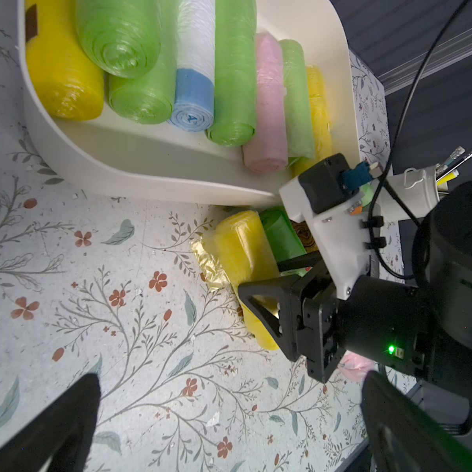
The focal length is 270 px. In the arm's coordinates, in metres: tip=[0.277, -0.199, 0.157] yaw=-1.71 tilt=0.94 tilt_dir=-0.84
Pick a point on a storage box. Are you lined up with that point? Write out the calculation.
Storage box: pixel (130, 151)
Going straight down, the gripper lands at: (104, 337)
Offset right in the picture ≈ 0.007 m
Offset up in the picture ≈ 0.139 m
Picture right, in the arm's axes = (cos(yaw), sin(yaw)) = (cos(-1.71), sin(-1.71)) = (-0.139, -0.990)
Picture up, in the arm's axes = (-sin(yaw), cos(yaw)) = (0.990, -0.139)
Move = offset right · picture right + offset up · picture up = 0.007 · (-0.139, -0.990) + 0.139 · (0.990, -0.139) = (0.137, -0.026) m
Target = tip + move = (0.277, -0.199) + (0.137, -0.026) = (0.414, -0.225) m
Length of the move = √(0.137² + (-0.026)²) = 0.139 m
Lined up (within 0.02 m)? 0.139 ≥ 0.02, so no
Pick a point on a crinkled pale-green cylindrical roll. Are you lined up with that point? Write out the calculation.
Crinkled pale-green cylindrical roll: pixel (301, 140)
Going straight down, the gripper lands at: (104, 337)
Offset right in the picture ≈ 0.186 m
Offset up in the picture ≈ 0.194 m
Picture right, in the arm's axes = (cos(yaw), sin(yaw)) = (cos(-1.71), sin(-1.71)) = (-0.139, -0.990)
Picture up, in the arm's axes = (-sin(yaw), cos(yaw)) = (0.990, -0.139)
Move = offset right · picture right + offset up · picture up = 0.186 · (-0.139, -0.990) + 0.194 · (0.990, -0.139) = (0.166, -0.211) m
Target = tip + move = (0.277, -0.199) + (0.166, -0.211) = (0.443, -0.410) m
Length of the move = √(0.166² + (-0.211)²) = 0.268 m
Lined up (within 0.02 m)? 0.268 ≥ 0.02, so no
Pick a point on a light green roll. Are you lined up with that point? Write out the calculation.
Light green roll: pixel (117, 25)
Going straight down, the gripper lands at: (104, 337)
Offset right in the picture ≈ -0.033 m (as if seen from straight overhead; perspective puts the point's pixel right of the landing spot)
Offset up in the picture ≈ 0.167 m
Picture right, in the arm's axes = (cos(yaw), sin(yaw)) = (cos(-1.71), sin(-1.71)) = (-0.139, -0.990)
Picture up, in the arm's axes = (-sin(yaw), cos(yaw)) = (0.990, -0.139)
Move = offset right · picture right + offset up · picture up = -0.033 · (-0.139, -0.990) + 0.167 · (0.990, -0.139) = (0.170, 0.009) m
Target = tip + move = (0.277, -0.199) + (0.170, 0.009) = (0.447, -0.190) m
Length of the move = √(0.170² + 0.009²) = 0.170 m
Lined up (within 0.02 m)? 0.170 ≥ 0.02, so no
